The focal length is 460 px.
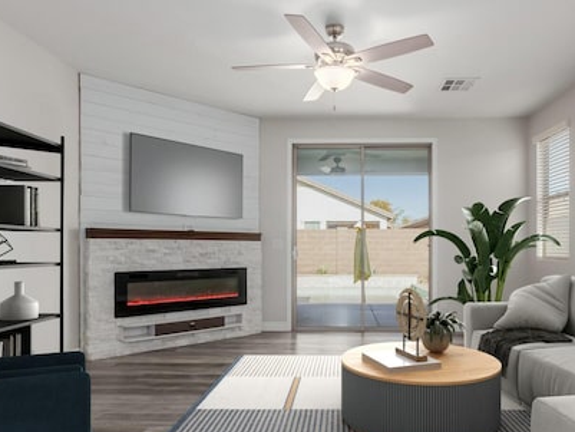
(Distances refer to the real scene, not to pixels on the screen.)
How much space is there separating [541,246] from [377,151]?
2.28 m

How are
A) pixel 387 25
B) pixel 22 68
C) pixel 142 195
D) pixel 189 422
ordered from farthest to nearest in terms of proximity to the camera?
1. pixel 142 195
2. pixel 22 68
3. pixel 387 25
4. pixel 189 422

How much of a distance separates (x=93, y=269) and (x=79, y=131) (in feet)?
4.34

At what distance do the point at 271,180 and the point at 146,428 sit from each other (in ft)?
12.1

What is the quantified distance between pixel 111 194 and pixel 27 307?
76.1 inches

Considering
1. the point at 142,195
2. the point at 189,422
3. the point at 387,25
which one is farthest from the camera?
the point at 142,195

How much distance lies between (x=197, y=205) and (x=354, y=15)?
2.92 metres

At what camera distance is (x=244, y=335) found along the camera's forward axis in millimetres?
5520

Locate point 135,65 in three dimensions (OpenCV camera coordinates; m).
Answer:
(-1.33, -1.34, 4.47)

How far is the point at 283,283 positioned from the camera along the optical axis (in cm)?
580

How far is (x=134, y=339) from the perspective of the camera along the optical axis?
477cm

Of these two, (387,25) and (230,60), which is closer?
(387,25)

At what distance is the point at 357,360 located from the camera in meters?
2.63

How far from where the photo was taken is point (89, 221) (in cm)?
482

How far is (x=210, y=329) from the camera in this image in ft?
17.3

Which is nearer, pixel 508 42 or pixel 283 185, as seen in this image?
pixel 508 42

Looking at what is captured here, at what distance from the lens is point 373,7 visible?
3.16 metres

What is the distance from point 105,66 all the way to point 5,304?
236 centimetres

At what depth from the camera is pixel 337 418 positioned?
8.87ft

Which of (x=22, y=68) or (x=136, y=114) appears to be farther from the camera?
(x=136, y=114)

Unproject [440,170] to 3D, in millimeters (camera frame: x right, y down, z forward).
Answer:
(1920, -571, 5615)

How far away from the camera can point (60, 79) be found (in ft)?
14.7

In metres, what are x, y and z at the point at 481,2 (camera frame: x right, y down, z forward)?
(1.27, -1.40, 2.99)
